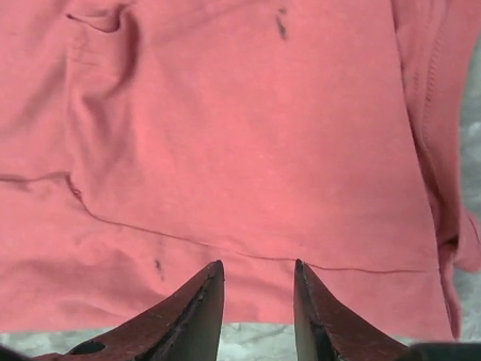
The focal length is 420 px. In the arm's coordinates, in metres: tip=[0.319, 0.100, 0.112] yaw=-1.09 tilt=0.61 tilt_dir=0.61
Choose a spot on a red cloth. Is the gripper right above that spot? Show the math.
Red cloth: pixel (133, 126)
Spot straight below the gripper: (281, 206)
Offset right in the picture ≈ -0.085 m
Offset up in the picture ≈ 0.047 m
Picture right, in the arm's axes = (cos(yaw), sin(yaw)) = (cos(-1.09), sin(-1.09)) = (0.462, -0.887)
Picture up, in the arm's axes = (-sin(yaw), cos(yaw)) = (0.887, 0.462)
Move = offset right × picture right + offset up × picture up = -0.085 × (0.462, -0.887) + 0.047 × (0.887, 0.462) = (0.002, 0.097) m
Goal = tip + move = (0.319, 0.100) + (0.002, 0.097) = (0.321, 0.197) m
Distance to move = √(0.002² + 0.097²) = 0.097 m
Lined up (within 0.02 m)? 0.097 ≥ 0.02, so no
